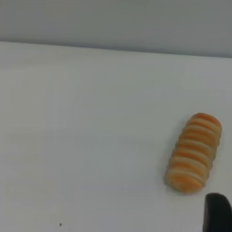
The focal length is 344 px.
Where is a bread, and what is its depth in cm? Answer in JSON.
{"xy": [194, 152], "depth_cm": 51.9}
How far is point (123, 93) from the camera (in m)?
0.63
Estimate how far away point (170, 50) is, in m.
0.73
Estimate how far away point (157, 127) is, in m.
0.59
